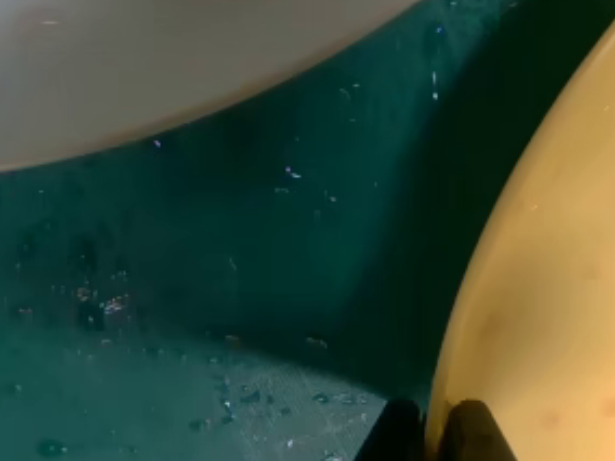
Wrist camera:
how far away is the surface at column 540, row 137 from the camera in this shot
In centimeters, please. 8.5 centimeters.
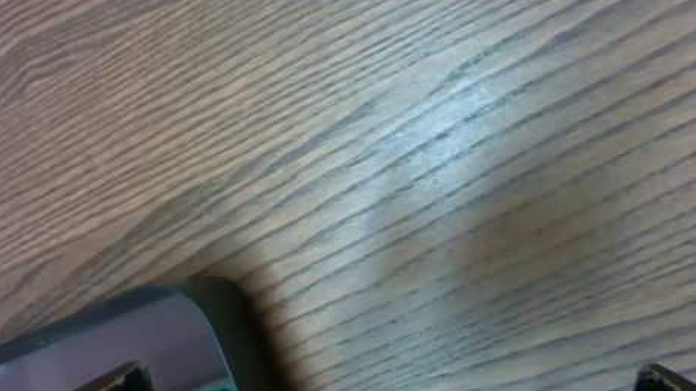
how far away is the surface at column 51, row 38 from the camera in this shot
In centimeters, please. 24.9 centimeters.
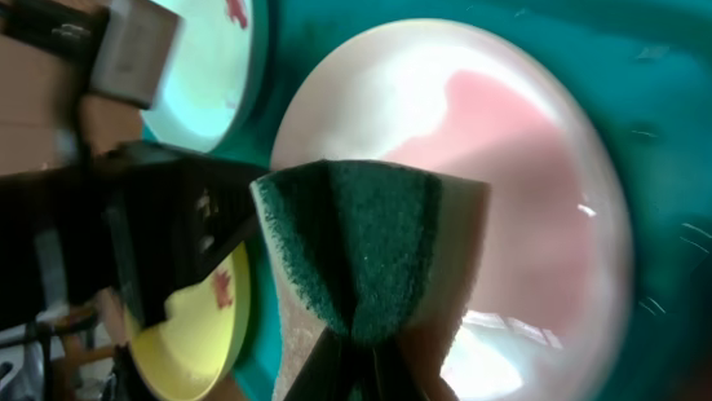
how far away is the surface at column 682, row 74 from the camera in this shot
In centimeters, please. 12.4 centimeters.
